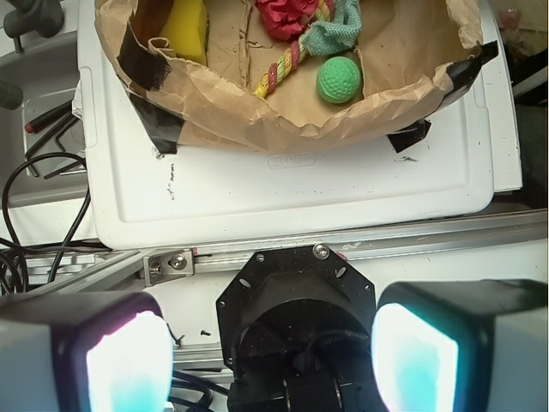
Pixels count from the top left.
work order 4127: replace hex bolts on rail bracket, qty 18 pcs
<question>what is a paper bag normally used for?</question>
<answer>it's used for holding and carrying things like groceries.</answer>
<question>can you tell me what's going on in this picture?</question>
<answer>a brown paper bag with a green ball, a braided rope and other colourful bits sits on a white plastic lid, with black robot hardware and two glowing gripper fingers in front.</answer>
<question>What's the depth of point (128, 75) in this frame? Answer in centimetres.</question>
<answer>16.9 cm</answer>
<question>Work out how far point (352, 91) is from the camera's viewpoint. Answer in centimetres.</question>
<answer>25.3 cm</answer>
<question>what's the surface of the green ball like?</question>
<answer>dimpled, like a golf ball</answer>
<question>What's the distance from my viewpoint to the sponge at (188, 29)? Answer in centimetres.</question>
<answer>24.6 cm</answer>
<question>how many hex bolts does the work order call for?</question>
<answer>18 pcs</answer>
<question>What is the depth value of point (399, 82)? Answer in centimetres.</question>
<answer>27.0 cm</answer>
